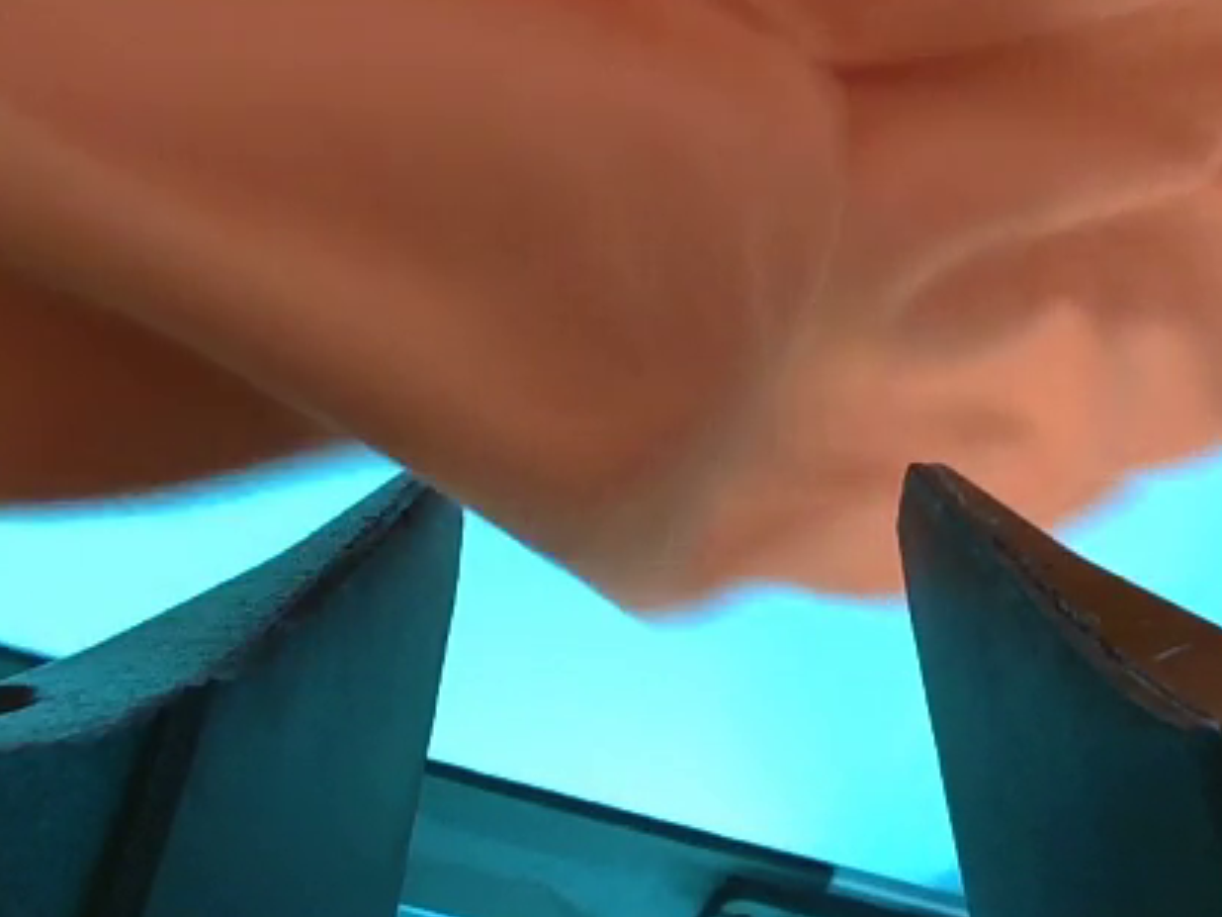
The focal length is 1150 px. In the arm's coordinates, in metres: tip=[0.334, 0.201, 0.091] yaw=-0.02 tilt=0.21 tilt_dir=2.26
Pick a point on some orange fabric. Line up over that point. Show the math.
Orange fabric: pixel (662, 84)
Where the gripper would land: (717, 149)
Offset right in the picture ≈ -0.007 m
Offset up in the picture ≈ 0.022 m
Picture right, in the arm's axes = (cos(yaw), sin(yaw)) = (cos(-0.02), sin(-0.02)) = (1.000, -0.020)
Picture up, in the arm's axes = (-sin(yaw), cos(yaw)) = (0.020, 1.000)
Move = offset right × picture right + offset up × picture up = -0.007 × (1.000, -0.020) + 0.022 × (0.020, 1.000) = (-0.007, 0.022) m
Goal = tip + move = (0.334, 0.201) + (-0.007, 0.022) = (0.327, 0.223) m
Length of the move = √((-0.007)² + 0.022²) = 0.023 m
Lined up before the move (within 0.02 m)? 0.023 ≥ 0.02, so no
